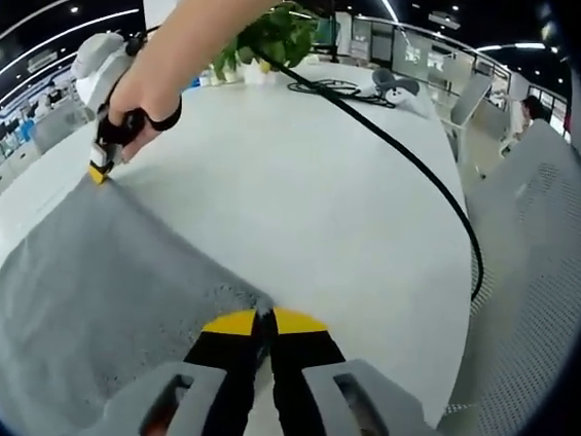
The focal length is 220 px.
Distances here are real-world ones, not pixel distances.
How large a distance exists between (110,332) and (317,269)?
16.0cm

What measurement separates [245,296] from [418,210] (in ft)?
0.614

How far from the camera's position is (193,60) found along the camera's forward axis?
0.101m

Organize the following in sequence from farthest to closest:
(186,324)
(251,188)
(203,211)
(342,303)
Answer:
(251,188)
(203,211)
(342,303)
(186,324)

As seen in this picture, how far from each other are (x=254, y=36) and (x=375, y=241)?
2.036ft

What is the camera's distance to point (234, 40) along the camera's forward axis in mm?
457

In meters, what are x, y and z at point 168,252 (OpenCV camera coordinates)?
(-0.096, 0.028, 0.152)

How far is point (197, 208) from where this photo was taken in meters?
0.194

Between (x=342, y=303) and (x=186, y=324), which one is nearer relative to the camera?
(x=186, y=324)

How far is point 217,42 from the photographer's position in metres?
0.095

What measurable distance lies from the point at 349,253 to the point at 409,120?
427 mm

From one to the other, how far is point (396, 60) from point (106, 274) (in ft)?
21.852

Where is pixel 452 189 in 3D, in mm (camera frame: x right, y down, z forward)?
(222, -36, 234)

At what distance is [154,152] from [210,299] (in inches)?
10.57

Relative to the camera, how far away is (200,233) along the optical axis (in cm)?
17.2

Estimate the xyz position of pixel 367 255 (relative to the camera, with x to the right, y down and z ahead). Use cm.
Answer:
(6.1, 3.0, 16.3)

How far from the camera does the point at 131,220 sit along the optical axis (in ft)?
0.551

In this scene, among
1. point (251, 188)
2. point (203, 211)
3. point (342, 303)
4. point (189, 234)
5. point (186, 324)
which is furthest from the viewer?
point (251, 188)

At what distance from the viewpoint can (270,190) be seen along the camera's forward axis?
21.5 cm

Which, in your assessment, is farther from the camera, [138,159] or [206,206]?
[138,159]

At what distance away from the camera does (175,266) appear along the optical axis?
14.3 cm

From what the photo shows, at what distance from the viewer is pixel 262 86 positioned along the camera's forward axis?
1.894 ft

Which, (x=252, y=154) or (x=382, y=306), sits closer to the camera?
(x=382, y=306)
